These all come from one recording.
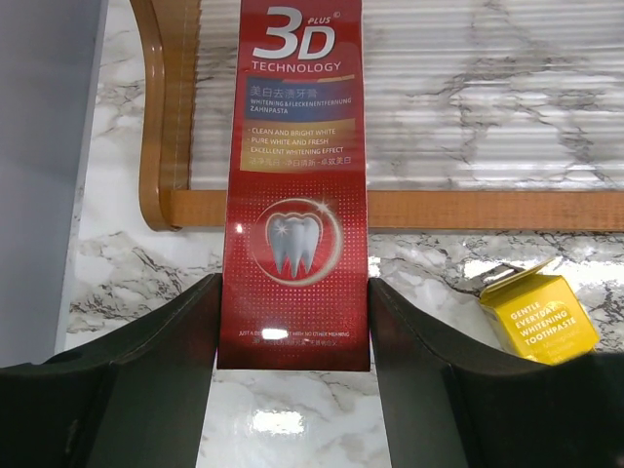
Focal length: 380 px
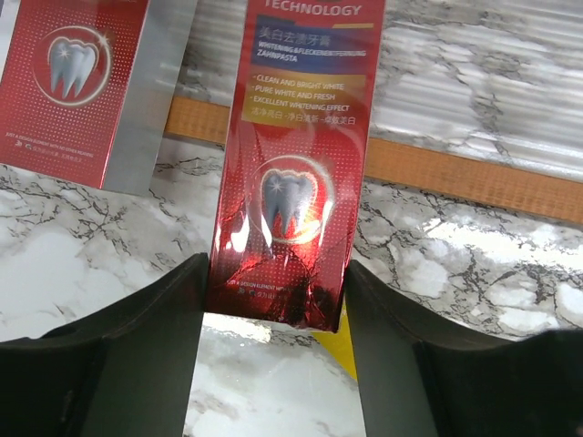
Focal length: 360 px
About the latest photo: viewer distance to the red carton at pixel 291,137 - 133 mm
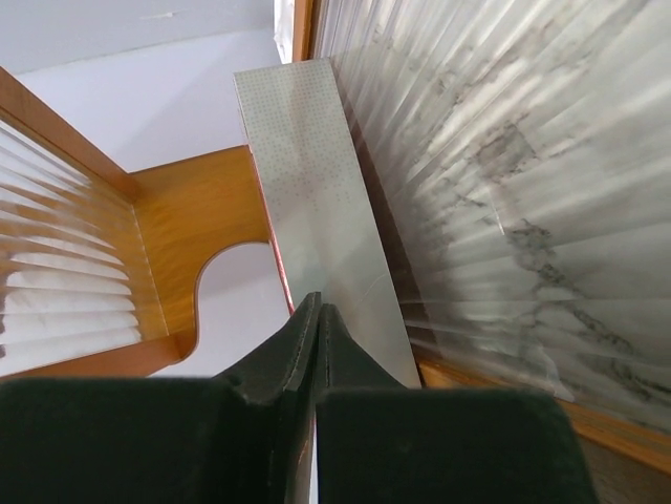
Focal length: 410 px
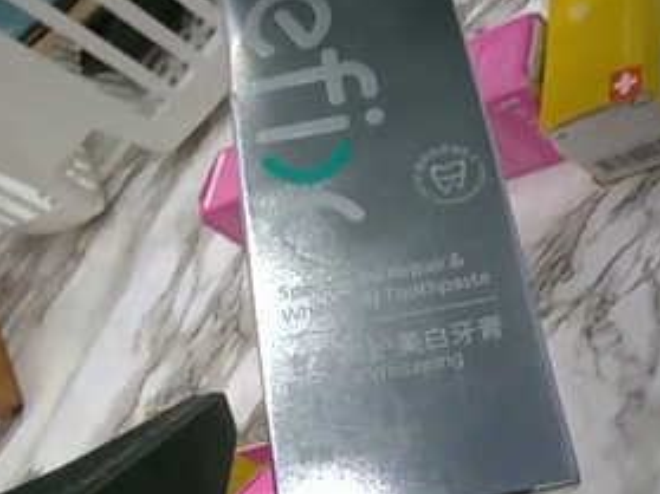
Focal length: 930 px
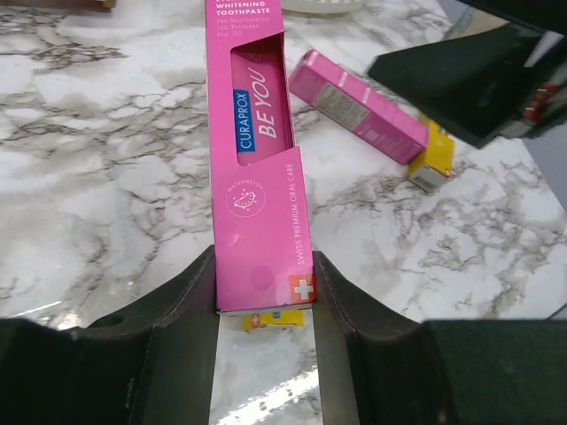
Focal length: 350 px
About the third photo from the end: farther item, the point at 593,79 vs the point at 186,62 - The point at 186,62
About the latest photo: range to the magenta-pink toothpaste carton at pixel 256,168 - 137 mm
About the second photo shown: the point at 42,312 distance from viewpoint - 221 mm
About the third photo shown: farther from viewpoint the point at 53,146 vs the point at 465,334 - The point at 53,146
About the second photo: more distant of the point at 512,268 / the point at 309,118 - The point at 512,268
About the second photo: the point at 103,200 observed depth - 216 mm
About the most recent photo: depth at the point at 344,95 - 353 mm
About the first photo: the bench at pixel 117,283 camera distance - 231 mm
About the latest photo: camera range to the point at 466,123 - 198 mm
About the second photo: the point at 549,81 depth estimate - 195 mm
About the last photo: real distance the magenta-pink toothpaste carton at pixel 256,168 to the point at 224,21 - 78 mm
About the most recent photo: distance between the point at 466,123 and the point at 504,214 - 314 mm
